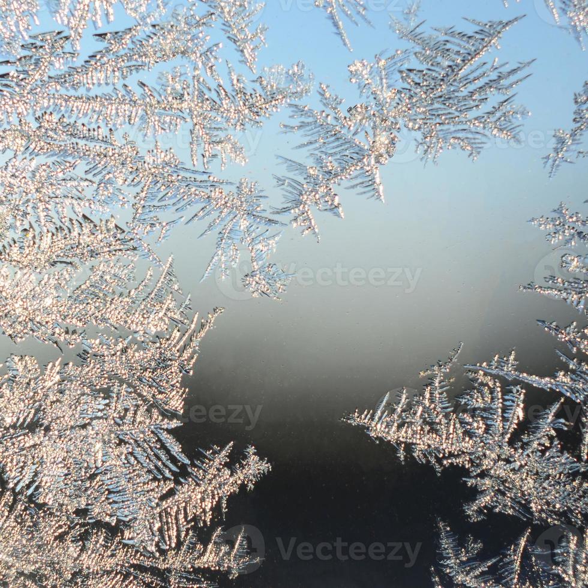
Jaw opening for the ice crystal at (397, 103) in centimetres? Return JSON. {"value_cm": 1.6}
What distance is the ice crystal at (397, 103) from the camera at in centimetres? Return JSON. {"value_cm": 7.9}
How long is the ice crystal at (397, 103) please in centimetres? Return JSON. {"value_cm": 4.0}
